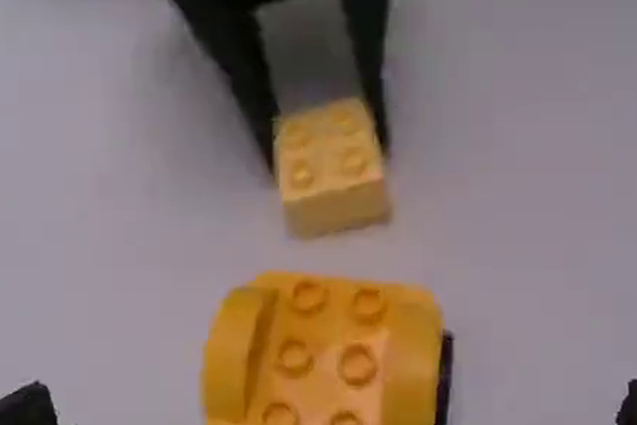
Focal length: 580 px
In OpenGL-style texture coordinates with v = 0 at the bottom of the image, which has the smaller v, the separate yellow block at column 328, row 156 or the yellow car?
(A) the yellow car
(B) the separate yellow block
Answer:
A
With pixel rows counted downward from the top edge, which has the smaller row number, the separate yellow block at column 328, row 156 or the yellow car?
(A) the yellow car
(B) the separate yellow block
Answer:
B
